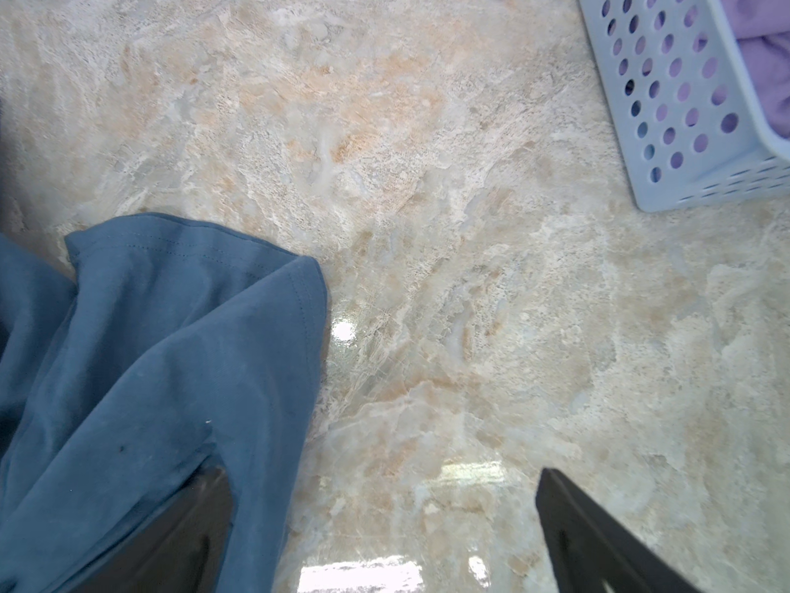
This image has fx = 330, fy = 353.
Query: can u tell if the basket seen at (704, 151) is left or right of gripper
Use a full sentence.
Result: In this image, the basket seen at (704, 151) sits on the gripper's right.
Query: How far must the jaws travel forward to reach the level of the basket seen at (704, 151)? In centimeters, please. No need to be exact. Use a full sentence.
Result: The fingertips would draw even with the basket seen at (704, 151) after a forward move of 13 cm.
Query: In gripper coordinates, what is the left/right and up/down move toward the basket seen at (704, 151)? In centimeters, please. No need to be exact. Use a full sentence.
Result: It's 16 cm right and 7 cm up in the gripper's frame.
